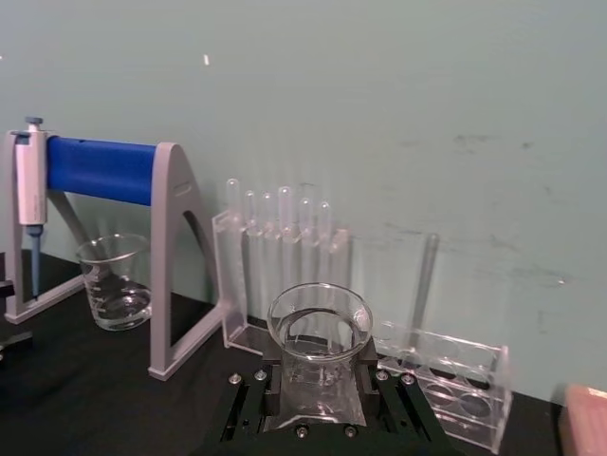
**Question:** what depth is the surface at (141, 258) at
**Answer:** It's about 0.528 m away.

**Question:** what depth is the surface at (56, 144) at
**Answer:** It's about 0.474 m away.

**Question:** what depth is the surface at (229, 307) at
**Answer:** It's about 0.487 m away.

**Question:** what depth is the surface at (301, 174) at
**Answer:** It's about 0.444 m away.

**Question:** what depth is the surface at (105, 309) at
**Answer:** It's about 0.520 m away.

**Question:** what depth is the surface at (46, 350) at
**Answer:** It's about 0.493 m away.

